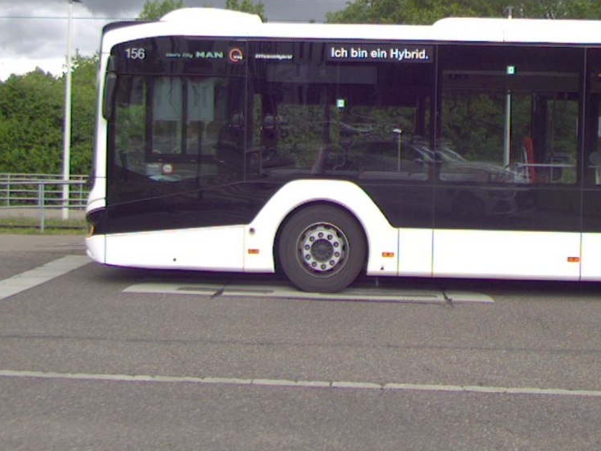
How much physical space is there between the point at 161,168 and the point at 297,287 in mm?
1974

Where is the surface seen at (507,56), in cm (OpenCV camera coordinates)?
(225, -175, 839)

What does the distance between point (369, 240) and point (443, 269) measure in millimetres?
878

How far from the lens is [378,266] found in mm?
8765

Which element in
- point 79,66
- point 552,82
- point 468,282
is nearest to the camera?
point 468,282

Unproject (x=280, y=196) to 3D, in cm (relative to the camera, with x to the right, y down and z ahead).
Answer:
(-21, -31, 878)

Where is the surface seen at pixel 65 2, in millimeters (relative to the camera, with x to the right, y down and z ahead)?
(-5512, -5044, 18635)

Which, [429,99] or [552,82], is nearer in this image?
[429,99]

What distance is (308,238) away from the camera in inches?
348

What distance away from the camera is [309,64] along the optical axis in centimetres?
863

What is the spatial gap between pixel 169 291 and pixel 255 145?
2519 mm

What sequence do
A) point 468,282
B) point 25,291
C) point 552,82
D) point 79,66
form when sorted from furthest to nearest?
point 79,66
point 552,82
point 468,282
point 25,291

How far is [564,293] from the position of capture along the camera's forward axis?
346 inches

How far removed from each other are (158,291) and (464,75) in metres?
4.82

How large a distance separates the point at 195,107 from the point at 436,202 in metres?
2.88

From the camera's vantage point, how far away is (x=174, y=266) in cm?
904

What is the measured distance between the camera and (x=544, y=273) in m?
8.64

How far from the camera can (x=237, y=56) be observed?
8618 millimetres

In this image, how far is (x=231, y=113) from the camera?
8785mm

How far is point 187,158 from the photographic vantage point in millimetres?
8786

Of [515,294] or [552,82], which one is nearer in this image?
[515,294]

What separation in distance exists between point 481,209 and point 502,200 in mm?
254

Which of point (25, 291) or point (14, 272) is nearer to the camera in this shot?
point (25, 291)
